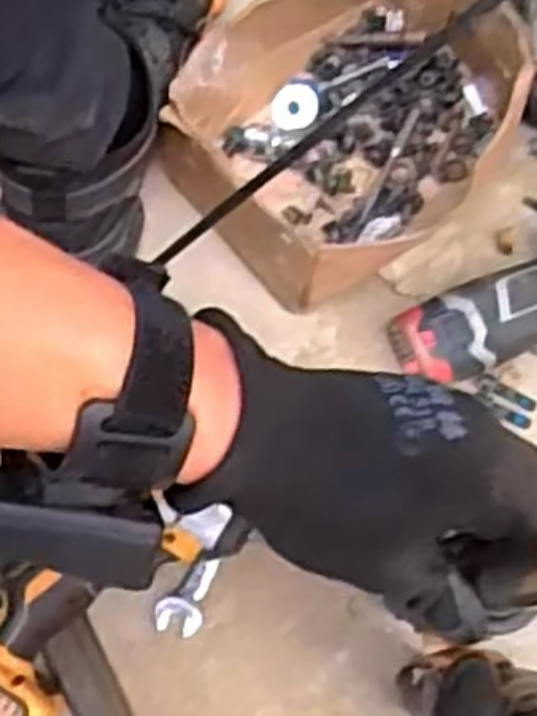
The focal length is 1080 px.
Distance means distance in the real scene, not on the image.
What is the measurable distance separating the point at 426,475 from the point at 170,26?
37.5cm

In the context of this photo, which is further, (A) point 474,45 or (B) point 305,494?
(A) point 474,45

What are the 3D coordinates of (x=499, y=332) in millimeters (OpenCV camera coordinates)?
(131, -14, 609)

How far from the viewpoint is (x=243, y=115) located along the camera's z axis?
694mm

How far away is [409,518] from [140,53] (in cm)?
34.5

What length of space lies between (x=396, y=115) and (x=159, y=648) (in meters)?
0.36

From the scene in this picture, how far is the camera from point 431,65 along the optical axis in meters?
0.70

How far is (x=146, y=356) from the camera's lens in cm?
30.7

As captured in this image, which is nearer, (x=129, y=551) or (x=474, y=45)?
(x=129, y=551)

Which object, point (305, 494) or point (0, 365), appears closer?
point (0, 365)

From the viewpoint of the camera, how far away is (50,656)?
0.59 meters

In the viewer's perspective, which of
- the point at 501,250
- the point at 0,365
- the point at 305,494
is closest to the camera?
the point at 0,365

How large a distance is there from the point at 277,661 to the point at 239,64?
36.5 cm

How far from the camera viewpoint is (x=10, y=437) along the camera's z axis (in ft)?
0.98

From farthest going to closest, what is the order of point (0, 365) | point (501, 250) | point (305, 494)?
point (501, 250) > point (305, 494) > point (0, 365)

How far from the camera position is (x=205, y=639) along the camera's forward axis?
621mm

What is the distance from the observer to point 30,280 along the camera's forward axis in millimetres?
285

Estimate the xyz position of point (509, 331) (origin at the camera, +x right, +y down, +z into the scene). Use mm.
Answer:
(137, -15, 614)

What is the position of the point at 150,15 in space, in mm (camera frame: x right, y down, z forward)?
(-67, -194, 616)

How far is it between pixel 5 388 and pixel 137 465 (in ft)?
0.15

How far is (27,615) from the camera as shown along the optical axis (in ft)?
1.88

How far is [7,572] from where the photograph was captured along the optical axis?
583 millimetres

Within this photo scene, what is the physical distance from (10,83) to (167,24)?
0.528ft
